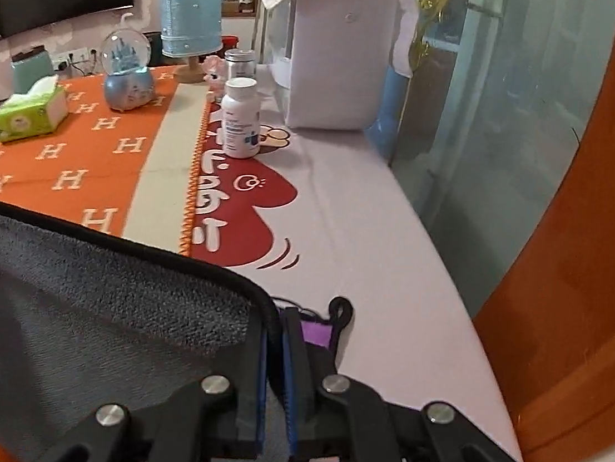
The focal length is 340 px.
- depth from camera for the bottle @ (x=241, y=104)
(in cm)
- Around 40.4 centimetres.
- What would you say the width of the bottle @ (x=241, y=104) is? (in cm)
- About 4.8 centimetres.
